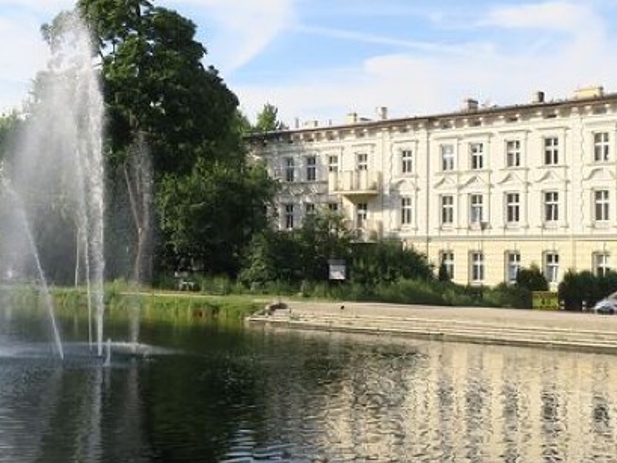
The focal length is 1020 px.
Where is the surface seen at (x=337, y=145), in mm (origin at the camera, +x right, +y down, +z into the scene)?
(2071, -6353, 76300)

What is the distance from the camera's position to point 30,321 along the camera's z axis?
153 feet

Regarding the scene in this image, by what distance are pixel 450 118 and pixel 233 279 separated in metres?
18.1

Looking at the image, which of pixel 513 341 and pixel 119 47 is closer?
pixel 513 341

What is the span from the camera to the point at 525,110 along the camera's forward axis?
219 ft

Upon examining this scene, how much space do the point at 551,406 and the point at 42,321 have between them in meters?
28.7

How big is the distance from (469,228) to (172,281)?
19739mm

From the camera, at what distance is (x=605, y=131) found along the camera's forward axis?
63.4 m

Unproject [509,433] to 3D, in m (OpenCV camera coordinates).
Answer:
(3.77, 3.83, 20.29)

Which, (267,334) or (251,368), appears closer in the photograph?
(251,368)

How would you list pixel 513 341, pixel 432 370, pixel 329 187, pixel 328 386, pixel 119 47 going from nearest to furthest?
pixel 328 386 → pixel 432 370 → pixel 513 341 → pixel 119 47 → pixel 329 187

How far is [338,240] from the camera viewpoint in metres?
64.3

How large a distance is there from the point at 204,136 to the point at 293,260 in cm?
957

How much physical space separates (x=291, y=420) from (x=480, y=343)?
2240 centimetres

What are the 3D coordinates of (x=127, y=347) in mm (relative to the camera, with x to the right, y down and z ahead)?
(-6129, 3953, 34492)

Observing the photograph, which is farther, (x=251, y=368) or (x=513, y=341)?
(x=513, y=341)

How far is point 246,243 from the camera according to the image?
227 ft

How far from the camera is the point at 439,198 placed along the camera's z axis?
70.5m

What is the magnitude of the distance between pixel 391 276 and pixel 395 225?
36.1ft

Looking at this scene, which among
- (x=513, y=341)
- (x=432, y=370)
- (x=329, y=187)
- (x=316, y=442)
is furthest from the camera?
(x=329, y=187)

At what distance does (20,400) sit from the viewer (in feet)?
71.4

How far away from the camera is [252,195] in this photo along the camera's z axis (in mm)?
70844

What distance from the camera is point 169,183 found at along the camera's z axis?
226 ft
